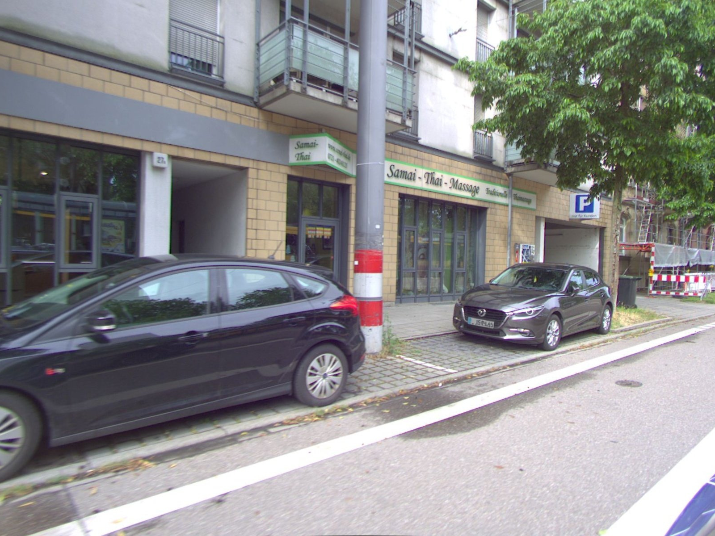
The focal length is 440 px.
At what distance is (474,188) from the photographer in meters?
13.9

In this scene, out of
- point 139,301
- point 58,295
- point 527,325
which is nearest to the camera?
point 58,295

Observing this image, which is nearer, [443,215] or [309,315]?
[309,315]

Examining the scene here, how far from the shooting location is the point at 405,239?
1265cm

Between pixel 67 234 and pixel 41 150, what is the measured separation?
2.06 m

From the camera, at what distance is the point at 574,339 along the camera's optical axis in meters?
8.55

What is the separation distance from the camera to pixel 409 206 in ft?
43.9

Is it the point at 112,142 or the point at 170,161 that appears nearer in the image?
the point at 112,142

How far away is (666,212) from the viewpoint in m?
25.1

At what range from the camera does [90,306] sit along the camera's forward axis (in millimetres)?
3306

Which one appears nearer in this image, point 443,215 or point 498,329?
point 498,329

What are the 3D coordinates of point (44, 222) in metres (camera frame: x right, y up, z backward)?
(-9.92, 1.38, -14.25)

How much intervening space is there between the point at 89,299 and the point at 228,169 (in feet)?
21.6

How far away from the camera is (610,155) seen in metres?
10.9

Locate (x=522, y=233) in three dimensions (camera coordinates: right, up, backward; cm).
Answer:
(588, 117, -1571)

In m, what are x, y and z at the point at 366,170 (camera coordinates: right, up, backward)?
(0.24, 2.33, -10.99)

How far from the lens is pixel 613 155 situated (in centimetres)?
1084

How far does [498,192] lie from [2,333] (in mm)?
13941

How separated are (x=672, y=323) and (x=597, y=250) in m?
10.5

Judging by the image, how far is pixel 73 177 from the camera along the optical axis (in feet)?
42.8

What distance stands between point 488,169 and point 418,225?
135 inches

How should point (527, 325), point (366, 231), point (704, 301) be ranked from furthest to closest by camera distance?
point (704, 301) > point (366, 231) > point (527, 325)

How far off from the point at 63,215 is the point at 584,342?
30.8 feet
